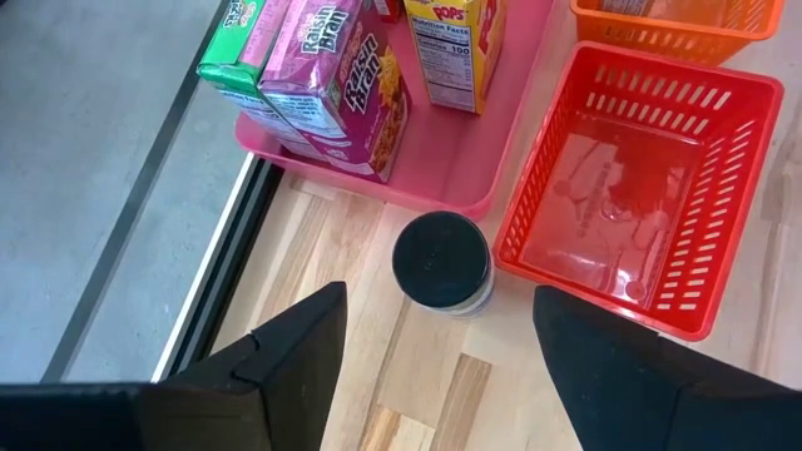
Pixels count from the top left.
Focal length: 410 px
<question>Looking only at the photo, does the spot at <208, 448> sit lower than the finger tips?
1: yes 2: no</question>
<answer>1</answer>
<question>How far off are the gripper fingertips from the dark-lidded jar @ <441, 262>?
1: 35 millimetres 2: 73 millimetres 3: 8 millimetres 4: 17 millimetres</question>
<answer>2</answer>
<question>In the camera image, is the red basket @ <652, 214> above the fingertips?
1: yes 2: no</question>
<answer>1</answer>
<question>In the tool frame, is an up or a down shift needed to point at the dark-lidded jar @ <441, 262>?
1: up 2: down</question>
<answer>2</answer>
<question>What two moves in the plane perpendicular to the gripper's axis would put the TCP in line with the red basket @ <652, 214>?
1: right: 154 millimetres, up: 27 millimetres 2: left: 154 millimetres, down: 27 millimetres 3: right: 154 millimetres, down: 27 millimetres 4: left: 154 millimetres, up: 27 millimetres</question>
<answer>3</answer>
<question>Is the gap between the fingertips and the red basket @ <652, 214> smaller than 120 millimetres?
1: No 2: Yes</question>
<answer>1</answer>
